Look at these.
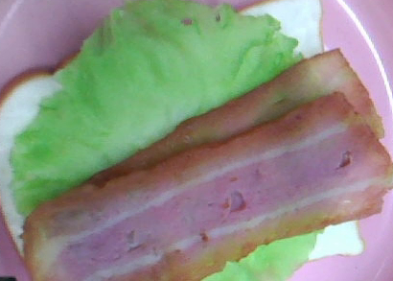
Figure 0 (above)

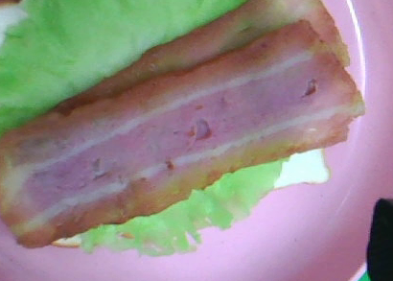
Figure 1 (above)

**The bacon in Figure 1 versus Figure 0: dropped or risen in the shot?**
Risen

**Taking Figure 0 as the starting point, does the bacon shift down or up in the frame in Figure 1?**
Up

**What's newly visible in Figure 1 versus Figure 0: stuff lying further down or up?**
Down

